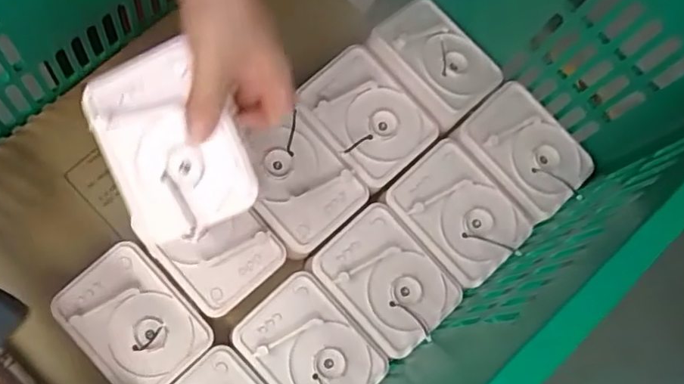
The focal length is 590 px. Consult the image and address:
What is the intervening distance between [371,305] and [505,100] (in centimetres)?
25.7

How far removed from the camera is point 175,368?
491 millimetres

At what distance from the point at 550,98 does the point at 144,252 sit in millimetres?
428

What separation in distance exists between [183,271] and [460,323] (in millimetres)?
250

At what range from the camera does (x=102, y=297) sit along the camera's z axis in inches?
19.38

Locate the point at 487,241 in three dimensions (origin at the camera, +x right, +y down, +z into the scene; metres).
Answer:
(0.136, 0.050, 0.586)

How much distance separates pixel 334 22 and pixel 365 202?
0.774 feet

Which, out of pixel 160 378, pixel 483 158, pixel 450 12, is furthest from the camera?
pixel 450 12

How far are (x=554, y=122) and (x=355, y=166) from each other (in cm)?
21.1

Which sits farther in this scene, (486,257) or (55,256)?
(486,257)

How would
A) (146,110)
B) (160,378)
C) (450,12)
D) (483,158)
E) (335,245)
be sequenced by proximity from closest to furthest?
1. (146,110)
2. (160,378)
3. (335,245)
4. (483,158)
5. (450,12)

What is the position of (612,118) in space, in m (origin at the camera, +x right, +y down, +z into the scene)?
(0.242, -0.063, 0.591)

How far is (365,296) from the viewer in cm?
54.5

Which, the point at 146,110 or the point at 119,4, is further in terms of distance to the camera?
the point at 119,4

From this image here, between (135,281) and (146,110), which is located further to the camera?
(135,281)

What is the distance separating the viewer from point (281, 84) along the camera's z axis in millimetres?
427

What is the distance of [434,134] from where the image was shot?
0.607 m

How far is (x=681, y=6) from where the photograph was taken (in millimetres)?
496

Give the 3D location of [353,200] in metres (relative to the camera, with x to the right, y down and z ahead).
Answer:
(0.009, 0.010, 0.575)

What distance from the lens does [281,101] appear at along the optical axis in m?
0.432

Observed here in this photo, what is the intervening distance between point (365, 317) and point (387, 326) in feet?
0.073

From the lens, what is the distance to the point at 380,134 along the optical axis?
1.951 ft

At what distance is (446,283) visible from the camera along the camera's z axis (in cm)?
56.4
